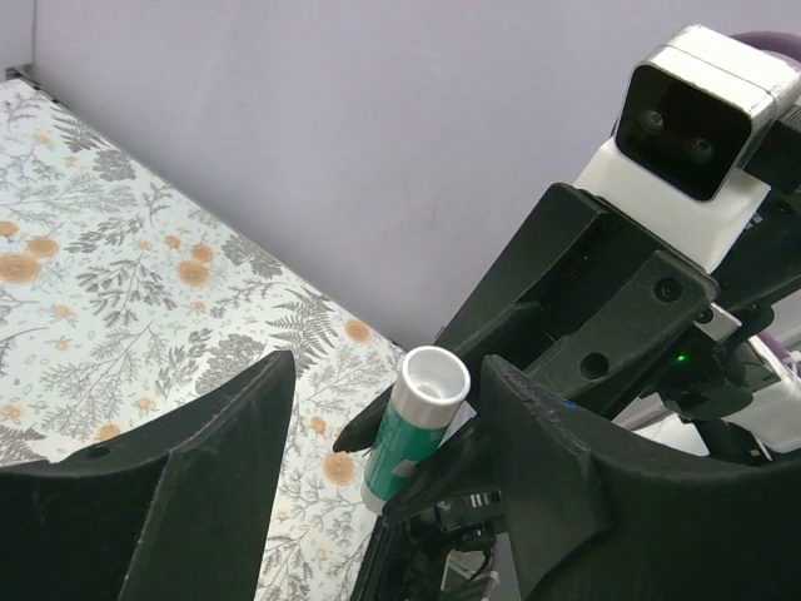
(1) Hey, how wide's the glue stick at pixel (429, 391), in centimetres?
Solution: It's about 1.8 centimetres across.
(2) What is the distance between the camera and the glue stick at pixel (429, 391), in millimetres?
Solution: Maybe 132 millimetres.
